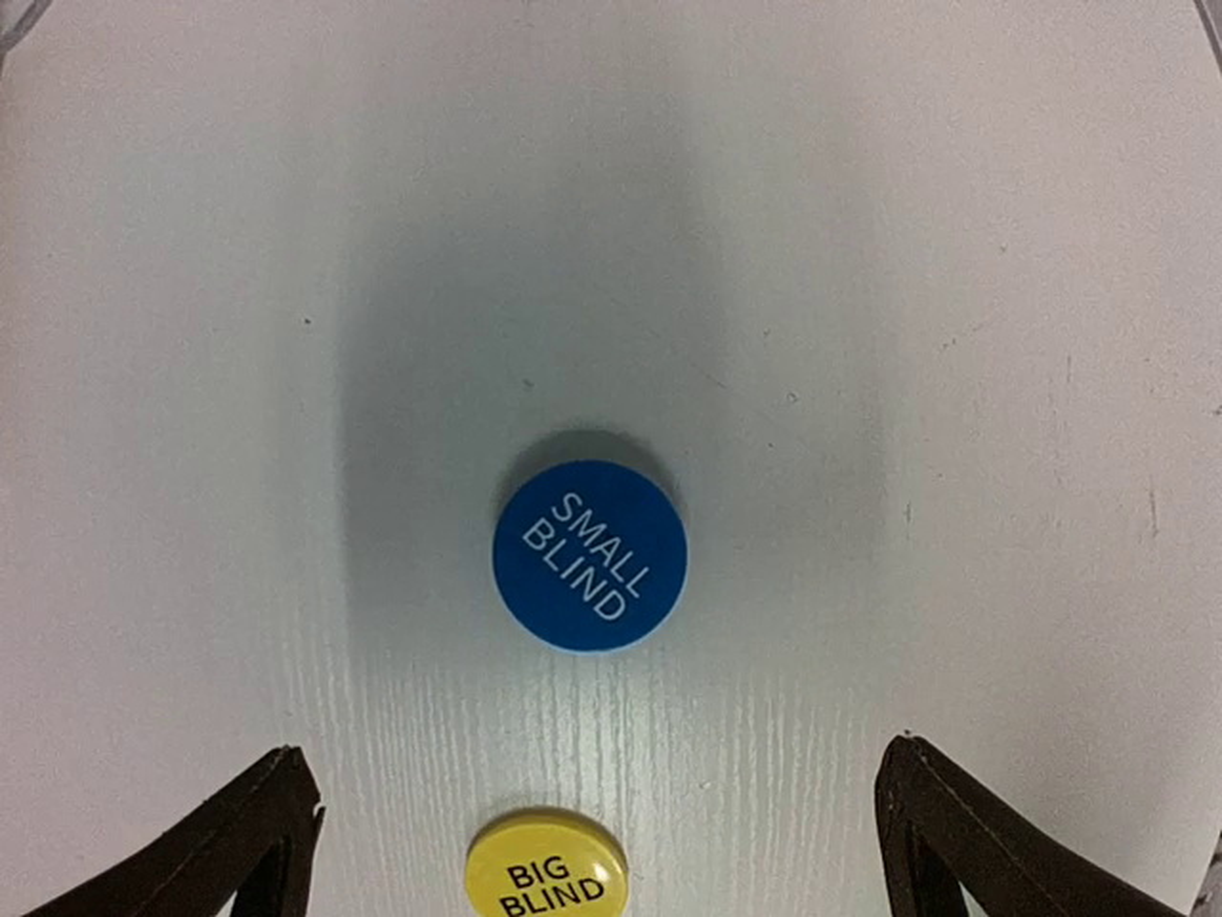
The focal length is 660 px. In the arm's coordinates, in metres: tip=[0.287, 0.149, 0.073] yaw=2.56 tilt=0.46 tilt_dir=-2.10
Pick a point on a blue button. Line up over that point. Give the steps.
Blue button: at (592, 543)
Where the gripper would land: (599, 654)
Offset right in the image: about -0.001 m
Offset up in the image: about 0.031 m
Image right, in the arm's axes = (cos(yaw), sin(yaw)) = (cos(2.56), sin(2.56)) = (-0.836, 0.549)
Image up, in the arm's axes = (-sin(yaw), cos(yaw)) = (-0.549, -0.836)
Move = offset right * image right + offset up * image up = -0.001 * (-0.836, 0.549) + 0.031 * (-0.549, -0.836) = (-0.016, -0.026) m
New position = tip + move = (0.287, 0.149) + (-0.016, -0.026) = (0.271, 0.123) m
Length of the move = sqrt((-0.016)^2 + (-0.026)^2) = 0.031 m
Lined up already (within 0.02 m)? 0.031 >= 0.02, so no
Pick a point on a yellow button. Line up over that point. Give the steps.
Yellow button: at (541, 860)
Where the gripper would land: (599, 654)
Offset right in the image: about -0.018 m
Offset up in the image: about -0.066 m
Image right, in the arm's axes = (cos(yaw), sin(yaw)) = (cos(2.56), sin(2.56)) = (-0.836, 0.549)
Image up, in the arm's axes = (-sin(yaw), cos(yaw)) = (-0.549, -0.836)
Move = offset right * image right + offset up * image up = -0.018 * (-0.836, 0.549) + (-0.066) * (-0.549, -0.836) = (0.051, 0.045) m
New position = tip + move = (0.287, 0.149) + (0.051, 0.045) = (0.338, 0.194) m
Length of the move = sqrt(0.051^2 + 0.045^2) = 0.068 m
Lined up already (within 0.02 m)? 0.068 >= 0.02, so no
